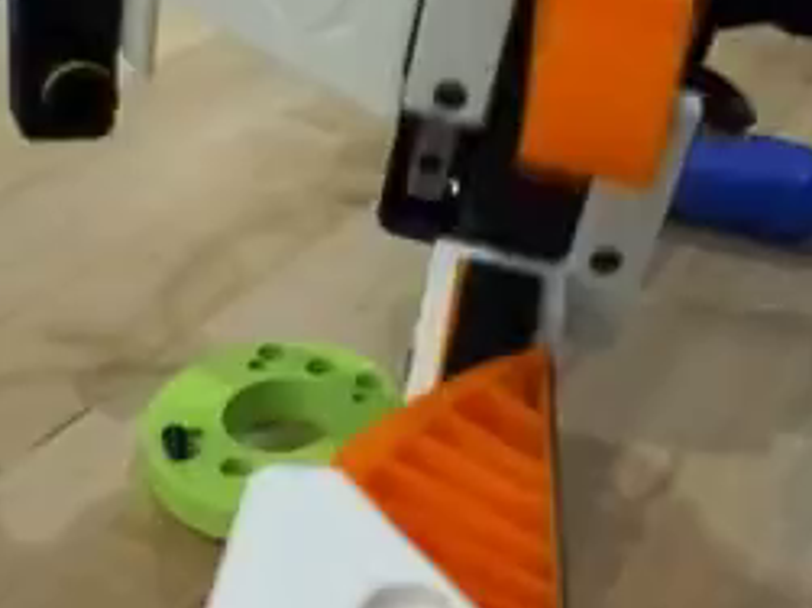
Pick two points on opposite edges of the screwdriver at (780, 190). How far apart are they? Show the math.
True span ≈ 4.7 cm
Opposite edges: (770, 240), (791, 142)
Span in the image = √((791 - 770)² + (240 - 142)²) = 100 px
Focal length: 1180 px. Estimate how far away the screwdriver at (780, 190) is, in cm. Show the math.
Distance from the camera = focal length × true span / span in the image = 1180 × 4.7 / 100 = 55.5 cm
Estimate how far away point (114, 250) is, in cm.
51.1
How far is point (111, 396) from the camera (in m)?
0.43
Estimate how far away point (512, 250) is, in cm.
27.5
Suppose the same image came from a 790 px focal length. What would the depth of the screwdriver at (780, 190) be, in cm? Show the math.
Distance from the camera = focal length × true span / span in the image = 790 × 4.7 / 100 = 37.1 cm
